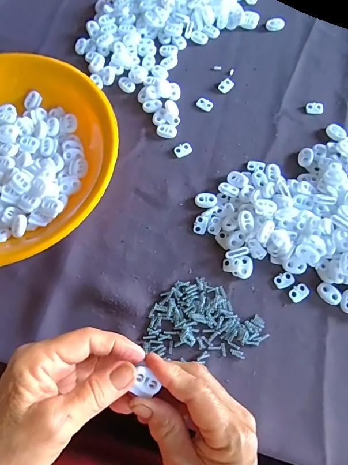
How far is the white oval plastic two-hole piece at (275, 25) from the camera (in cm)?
43.0
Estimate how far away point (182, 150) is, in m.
0.376
